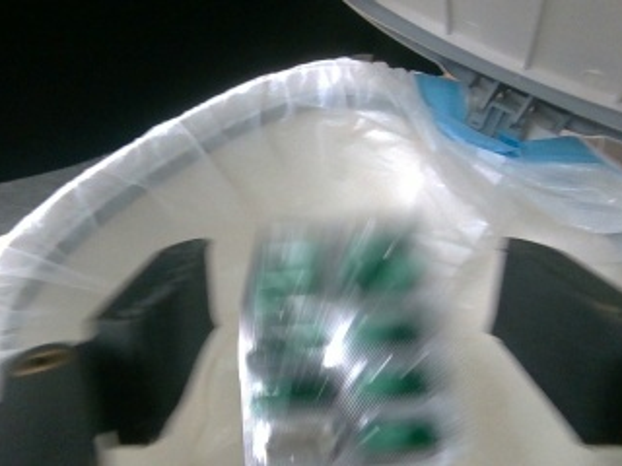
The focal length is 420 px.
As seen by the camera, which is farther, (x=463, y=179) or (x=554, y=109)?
(x=463, y=179)

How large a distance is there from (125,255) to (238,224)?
58 millimetres

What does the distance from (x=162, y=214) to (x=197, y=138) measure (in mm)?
33

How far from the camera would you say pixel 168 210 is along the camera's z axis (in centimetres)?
17.1

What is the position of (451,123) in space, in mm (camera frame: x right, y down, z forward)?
(60, -47, 179)

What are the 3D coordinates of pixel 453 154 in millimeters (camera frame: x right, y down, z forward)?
(63, -34, 184)

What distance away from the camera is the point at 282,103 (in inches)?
7.43

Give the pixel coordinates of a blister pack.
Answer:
(341, 350)

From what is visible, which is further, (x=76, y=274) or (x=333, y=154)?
(x=333, y=154)

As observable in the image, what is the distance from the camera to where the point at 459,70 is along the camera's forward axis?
178 millimetres

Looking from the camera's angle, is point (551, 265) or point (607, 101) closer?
point (551, 265)

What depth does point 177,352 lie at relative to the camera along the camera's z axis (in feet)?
0.258

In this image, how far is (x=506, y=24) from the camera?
141mm

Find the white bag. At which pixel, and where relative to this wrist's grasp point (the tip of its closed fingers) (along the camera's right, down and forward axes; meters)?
[195, 146], offset (-0.056, -0.041, 0.058)

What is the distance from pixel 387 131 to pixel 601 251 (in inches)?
4.06

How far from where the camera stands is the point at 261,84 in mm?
181

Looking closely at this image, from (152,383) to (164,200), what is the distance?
11.0 centimetres

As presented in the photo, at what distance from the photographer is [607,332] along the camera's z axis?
0.212 feet

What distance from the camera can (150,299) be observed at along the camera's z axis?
70mm
